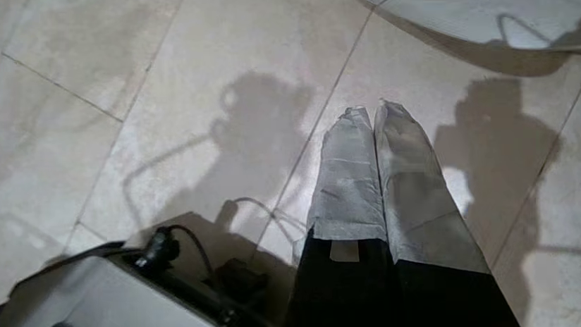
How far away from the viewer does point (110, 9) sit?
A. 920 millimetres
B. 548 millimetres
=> A
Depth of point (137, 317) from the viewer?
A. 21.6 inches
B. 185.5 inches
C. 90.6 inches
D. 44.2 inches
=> A
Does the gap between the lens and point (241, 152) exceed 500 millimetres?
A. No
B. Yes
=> B
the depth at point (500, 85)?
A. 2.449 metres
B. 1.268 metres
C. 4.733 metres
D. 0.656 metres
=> D
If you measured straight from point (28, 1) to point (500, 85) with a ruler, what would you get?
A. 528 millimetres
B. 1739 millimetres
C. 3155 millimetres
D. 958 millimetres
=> D
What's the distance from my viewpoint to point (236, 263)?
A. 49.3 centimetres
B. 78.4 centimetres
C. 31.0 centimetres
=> B
